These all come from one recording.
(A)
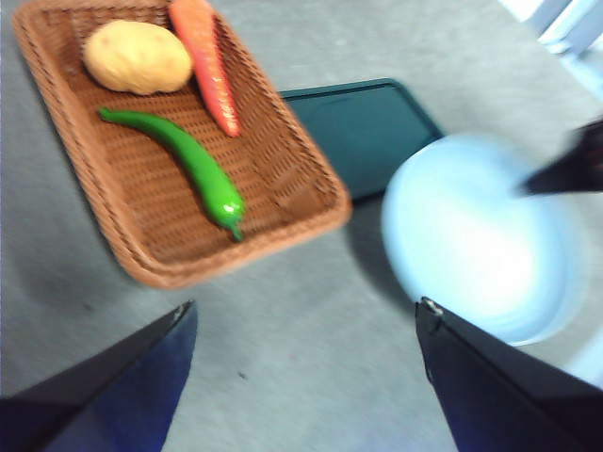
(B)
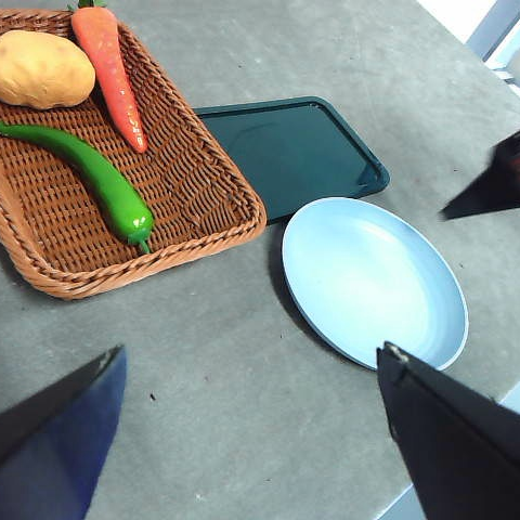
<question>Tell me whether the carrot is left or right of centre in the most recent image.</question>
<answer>left</answer>
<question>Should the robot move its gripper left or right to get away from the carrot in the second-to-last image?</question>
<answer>right</answer>
